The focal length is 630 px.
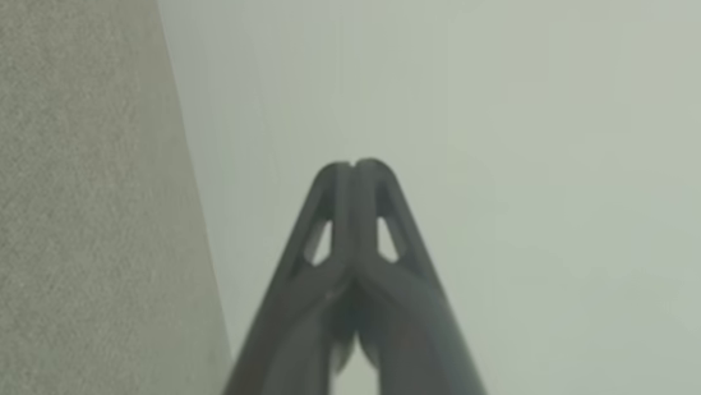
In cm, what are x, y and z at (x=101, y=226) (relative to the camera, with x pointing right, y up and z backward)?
(-11.7, -1.3, -30.3)

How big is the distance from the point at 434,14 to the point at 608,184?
0.946ft

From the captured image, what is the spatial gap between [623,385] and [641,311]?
121 mm

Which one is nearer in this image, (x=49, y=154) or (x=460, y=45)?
(x=49, y=154)

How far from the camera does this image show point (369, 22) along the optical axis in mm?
590

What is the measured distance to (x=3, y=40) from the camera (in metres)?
0.224

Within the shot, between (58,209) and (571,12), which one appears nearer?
(58,209)

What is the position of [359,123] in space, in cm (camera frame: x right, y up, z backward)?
(0.9, 7.8, -66.0)

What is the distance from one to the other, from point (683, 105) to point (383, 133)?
315 millimetres

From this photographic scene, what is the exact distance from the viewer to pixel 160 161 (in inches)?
14.71

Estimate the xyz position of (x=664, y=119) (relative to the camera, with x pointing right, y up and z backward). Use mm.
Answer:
(330, 81, -642)

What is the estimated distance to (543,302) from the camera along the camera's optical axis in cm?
81.9

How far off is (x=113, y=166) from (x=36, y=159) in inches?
2.59

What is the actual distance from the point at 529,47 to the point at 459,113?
9.8 centimetres

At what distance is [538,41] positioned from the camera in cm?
59.4

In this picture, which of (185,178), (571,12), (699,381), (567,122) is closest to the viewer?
(185,178)

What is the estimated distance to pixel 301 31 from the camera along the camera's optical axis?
1.963 feet

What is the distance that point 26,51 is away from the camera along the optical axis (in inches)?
9.35

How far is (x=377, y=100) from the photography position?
0.643 metres

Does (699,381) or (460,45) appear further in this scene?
(699,381)

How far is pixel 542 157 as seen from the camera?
67.9cm

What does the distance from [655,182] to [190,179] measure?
52.1 cm

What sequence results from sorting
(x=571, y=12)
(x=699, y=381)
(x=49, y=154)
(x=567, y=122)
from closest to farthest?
1. (x=49, y=154)
2. (x=571, y=12)
3. (x=567, y=122)
4. (x=699, y=381)
